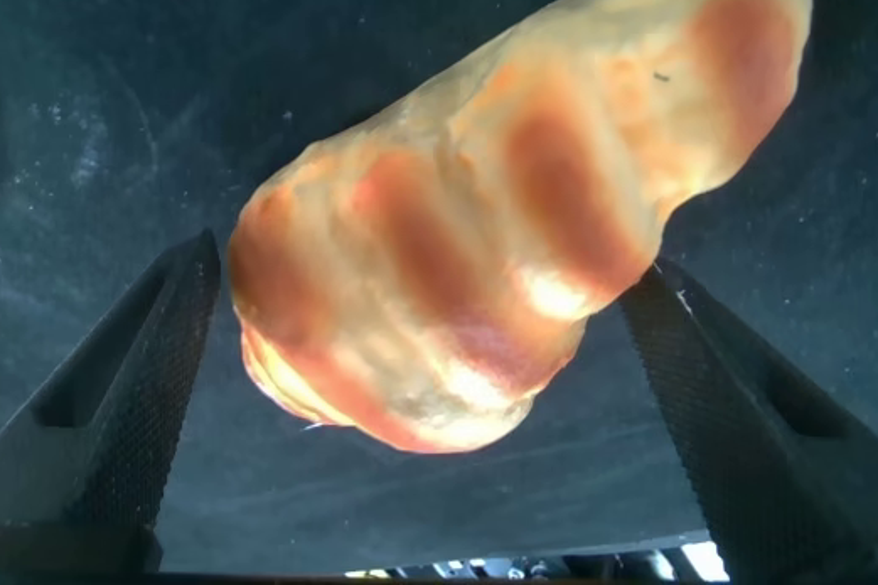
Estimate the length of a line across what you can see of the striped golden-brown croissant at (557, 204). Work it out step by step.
Actual span ≈ 5.0 cm
Edges: (423, 87), (639, 275)
Span in the image = √((639 - 423)² + (275 - 87)²) = 286 px
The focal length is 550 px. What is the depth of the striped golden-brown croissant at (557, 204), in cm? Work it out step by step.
Distance = focal length × actual span / span in the image = 550 × 5.0 / 286 = 9.6 cm
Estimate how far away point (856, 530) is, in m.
0.065
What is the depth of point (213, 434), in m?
0.241
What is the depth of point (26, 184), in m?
0.137
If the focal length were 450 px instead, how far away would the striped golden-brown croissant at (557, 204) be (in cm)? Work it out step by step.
Distance = focal length × actual span / span in the image = 450 × 5.0 / 286 = 7.9 cm
